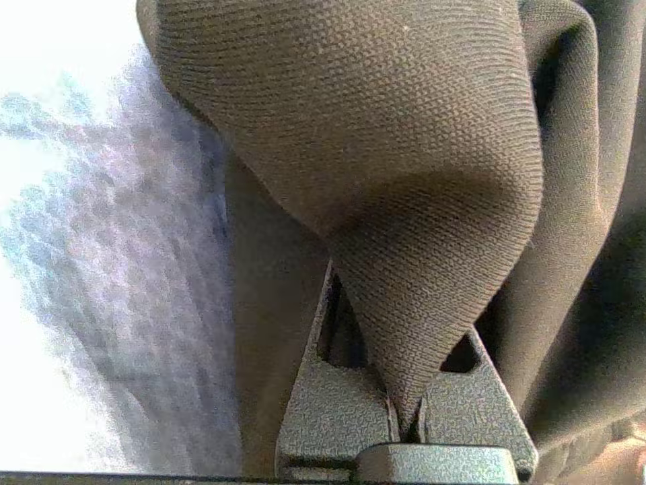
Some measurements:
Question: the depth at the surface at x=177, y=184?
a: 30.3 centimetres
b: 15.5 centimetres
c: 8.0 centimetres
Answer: b

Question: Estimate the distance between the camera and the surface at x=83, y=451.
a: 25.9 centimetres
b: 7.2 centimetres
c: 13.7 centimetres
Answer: c

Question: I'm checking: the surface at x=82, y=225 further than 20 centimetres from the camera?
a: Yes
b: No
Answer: b

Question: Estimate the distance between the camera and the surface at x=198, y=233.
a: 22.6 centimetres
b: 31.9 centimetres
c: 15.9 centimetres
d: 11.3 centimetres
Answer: c

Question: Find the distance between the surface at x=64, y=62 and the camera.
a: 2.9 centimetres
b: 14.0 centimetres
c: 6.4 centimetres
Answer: b

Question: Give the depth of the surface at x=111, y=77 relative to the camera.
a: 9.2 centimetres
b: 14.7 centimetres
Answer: b

